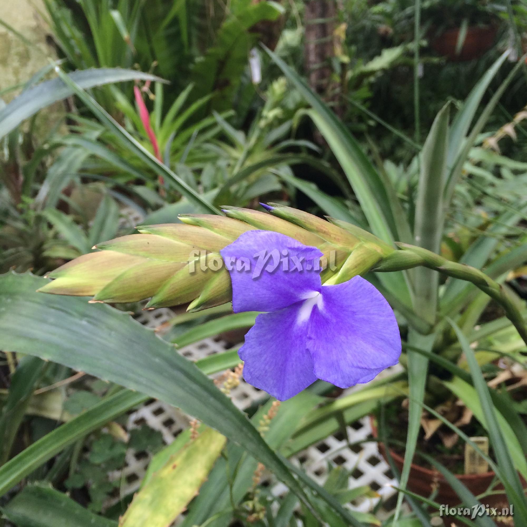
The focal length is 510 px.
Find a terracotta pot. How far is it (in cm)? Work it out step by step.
Position in the image: (470, 43)
Edges: (431, 48), (495, 37)
Apparent span = √((495 − 431)² + (48 − 37)²) = 65 px
Actual span ≈ 18.9 cm
Depth = focal length × actual span ÷ apparent span = 510 × 18.9 ÷ 65 = 148.3 cm
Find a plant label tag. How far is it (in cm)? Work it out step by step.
Position in the image: (476, 457)
Edges: (473, 473), (479, 437)
Apparent span = √((479 − 473)² + (473 − 437)²) = 36 px
Actual span ≈ 4.3 cm
Depth = focal length × actual span ÷ apparent span = 510 × 4.3 ÷ 36 = 60.9 cm
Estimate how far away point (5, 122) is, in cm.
63.3
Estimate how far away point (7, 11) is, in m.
1.160
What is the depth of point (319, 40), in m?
1.094
